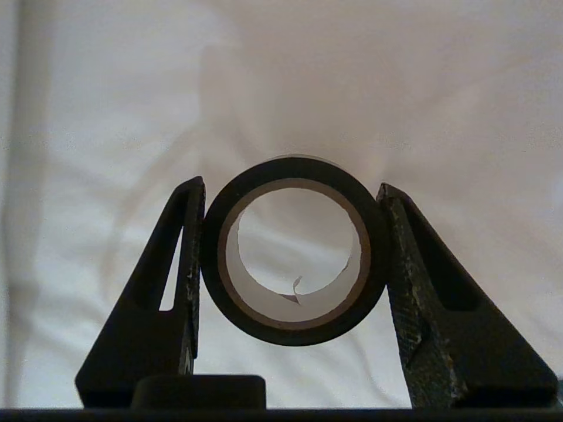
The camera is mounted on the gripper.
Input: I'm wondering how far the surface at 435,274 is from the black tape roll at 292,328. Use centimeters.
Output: 4.5 centimeters
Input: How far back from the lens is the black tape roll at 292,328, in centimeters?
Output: 11.5 centimeters
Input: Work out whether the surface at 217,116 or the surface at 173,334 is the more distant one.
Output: the surface at 217,116
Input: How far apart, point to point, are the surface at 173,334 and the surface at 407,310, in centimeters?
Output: 5.7 centimeters
